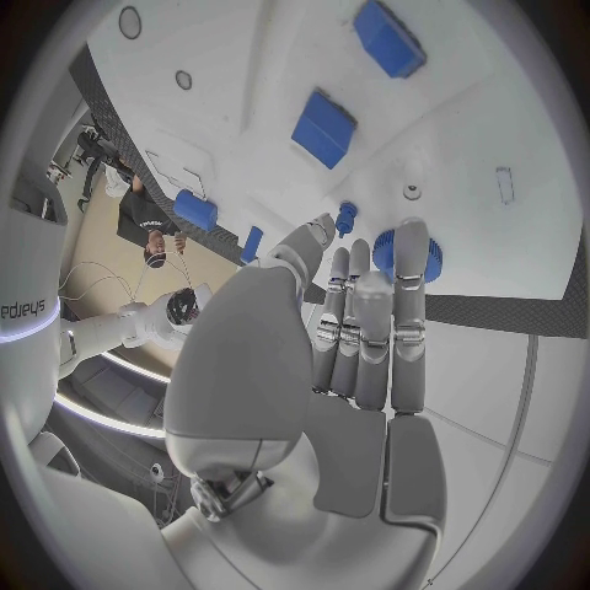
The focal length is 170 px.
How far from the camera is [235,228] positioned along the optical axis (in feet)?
0.851

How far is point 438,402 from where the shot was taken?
563 millimetres

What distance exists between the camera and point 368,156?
6.7 centimetres

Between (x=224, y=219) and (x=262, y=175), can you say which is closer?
(x=262, y=175)

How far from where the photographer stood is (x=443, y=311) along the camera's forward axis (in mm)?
194

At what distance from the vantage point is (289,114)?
0.213 feet

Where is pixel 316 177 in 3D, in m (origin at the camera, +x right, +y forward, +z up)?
(0.012, 0.101, 0.064)

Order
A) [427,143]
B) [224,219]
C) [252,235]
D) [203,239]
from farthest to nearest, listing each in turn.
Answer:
[203,239]
[224,219]
[252,235]
[427,143]

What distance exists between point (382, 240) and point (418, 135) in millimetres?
74

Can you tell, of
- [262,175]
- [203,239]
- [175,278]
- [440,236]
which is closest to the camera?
[440,236]

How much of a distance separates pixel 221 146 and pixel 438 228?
16.7 cm

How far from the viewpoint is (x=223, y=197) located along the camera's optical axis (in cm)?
18.1

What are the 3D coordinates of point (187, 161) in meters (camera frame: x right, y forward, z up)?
(-0.096, 0.109, 0.094)

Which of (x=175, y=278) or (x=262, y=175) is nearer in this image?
(x=262, y=175)

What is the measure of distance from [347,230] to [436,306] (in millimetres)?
190

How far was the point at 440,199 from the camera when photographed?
2.70 inches

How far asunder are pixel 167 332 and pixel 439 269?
0.447 metres

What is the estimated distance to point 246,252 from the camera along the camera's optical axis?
0.186 m

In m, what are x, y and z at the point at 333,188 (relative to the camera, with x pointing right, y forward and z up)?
(0.024, 0.103, 0.059)

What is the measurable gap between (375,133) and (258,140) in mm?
74

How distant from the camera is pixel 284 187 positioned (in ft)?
0.413

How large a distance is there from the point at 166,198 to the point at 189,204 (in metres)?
0.189

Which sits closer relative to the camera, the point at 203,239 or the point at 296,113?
the point at 296,113
